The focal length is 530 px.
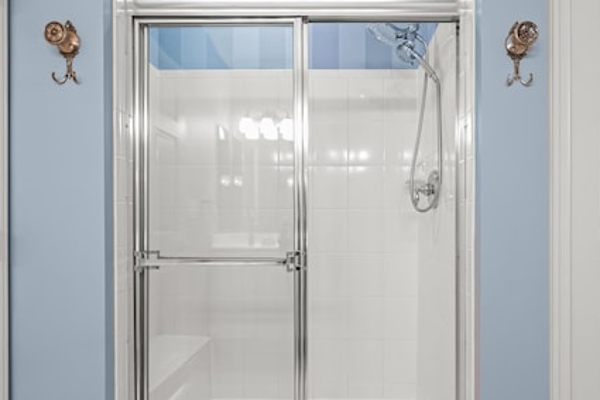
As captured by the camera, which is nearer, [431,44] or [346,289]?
[431,44]

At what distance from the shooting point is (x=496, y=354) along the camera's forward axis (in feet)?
5.41

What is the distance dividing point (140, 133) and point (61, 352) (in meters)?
0.80

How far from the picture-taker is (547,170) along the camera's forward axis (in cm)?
166

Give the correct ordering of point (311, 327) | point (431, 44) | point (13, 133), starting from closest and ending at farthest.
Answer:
point (13, 133) < point (431, 44) < point (311, 327)

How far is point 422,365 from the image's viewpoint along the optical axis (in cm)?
271

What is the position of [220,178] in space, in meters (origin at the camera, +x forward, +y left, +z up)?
(1.98, 0.29, 0.08)

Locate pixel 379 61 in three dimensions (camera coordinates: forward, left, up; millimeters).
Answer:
(2964, -444, 768)

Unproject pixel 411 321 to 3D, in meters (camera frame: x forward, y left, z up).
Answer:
(2.94, -0.63, -0.69)

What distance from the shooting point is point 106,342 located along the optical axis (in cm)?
177

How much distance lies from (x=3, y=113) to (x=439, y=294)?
1.79 m

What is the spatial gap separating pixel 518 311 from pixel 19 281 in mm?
1630

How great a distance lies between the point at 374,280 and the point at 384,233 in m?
0.27

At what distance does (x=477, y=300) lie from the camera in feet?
5.54

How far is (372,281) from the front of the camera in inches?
117

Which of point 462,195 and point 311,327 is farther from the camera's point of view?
point 311,327

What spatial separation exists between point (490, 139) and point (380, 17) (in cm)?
60

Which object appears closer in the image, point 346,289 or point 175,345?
point 175,345

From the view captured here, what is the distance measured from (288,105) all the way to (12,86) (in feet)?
2.99

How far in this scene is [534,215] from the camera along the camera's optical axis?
5.44 ft

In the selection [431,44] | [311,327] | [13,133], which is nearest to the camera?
[13,133]

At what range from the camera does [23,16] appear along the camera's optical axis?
1832 mm

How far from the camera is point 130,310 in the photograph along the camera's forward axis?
1921 millimetres
